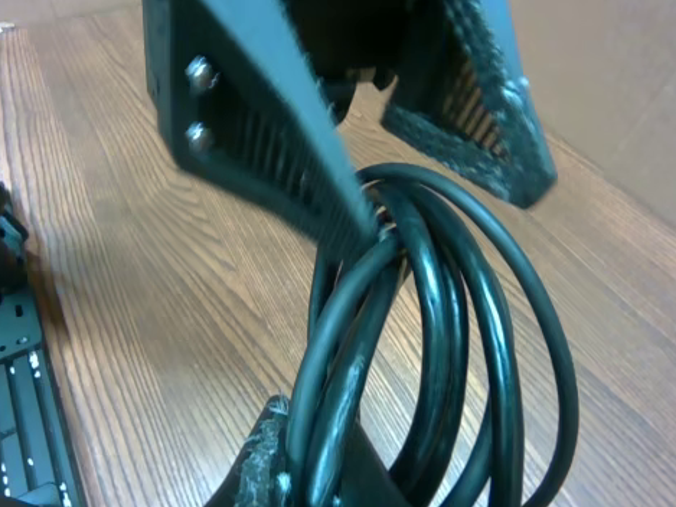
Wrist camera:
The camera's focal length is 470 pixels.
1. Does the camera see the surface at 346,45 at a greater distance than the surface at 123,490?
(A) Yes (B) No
(B) No
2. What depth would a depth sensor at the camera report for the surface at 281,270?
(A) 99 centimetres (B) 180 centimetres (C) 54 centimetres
(C) 54 centimetres
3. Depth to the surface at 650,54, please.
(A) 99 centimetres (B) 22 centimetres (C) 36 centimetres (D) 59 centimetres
(D) 59 centimetres
